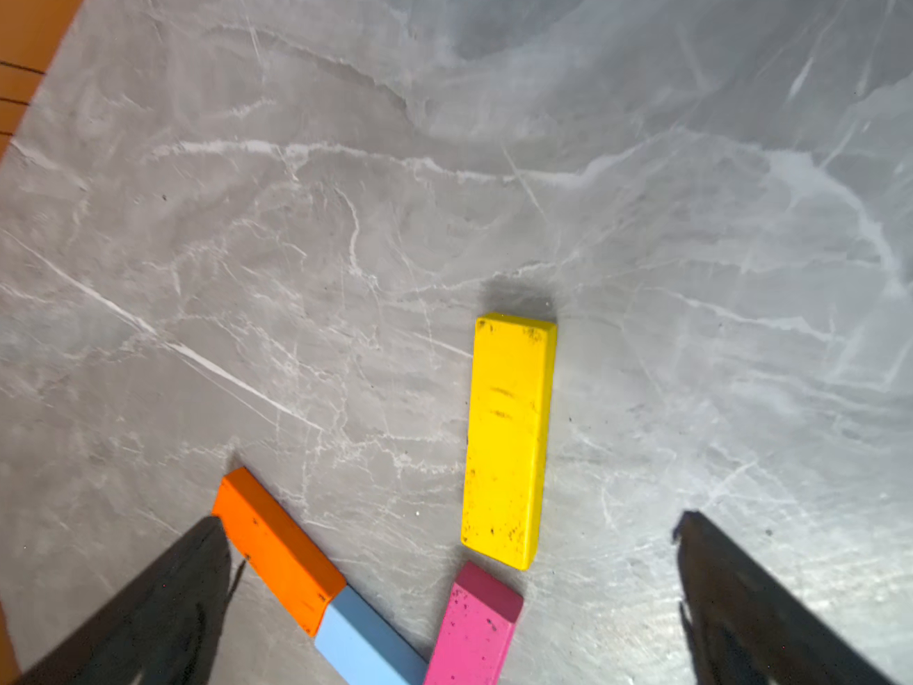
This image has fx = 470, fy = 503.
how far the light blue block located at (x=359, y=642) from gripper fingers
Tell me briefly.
Around 179 mm, I'd say.
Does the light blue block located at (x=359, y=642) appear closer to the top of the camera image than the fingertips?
No.
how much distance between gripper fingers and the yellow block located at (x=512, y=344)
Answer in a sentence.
That's about 90 mm.
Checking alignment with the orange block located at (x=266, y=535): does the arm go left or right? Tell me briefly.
left
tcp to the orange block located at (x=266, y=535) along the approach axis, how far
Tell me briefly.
103 mm.
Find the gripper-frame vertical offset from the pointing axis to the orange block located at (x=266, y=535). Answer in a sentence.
It's 141 mm down.
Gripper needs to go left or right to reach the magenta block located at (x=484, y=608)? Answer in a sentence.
I'd say right.
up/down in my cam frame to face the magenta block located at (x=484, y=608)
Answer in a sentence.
I'd say down.
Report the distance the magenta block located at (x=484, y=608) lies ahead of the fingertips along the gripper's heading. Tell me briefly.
53 mm in the pointing direction.
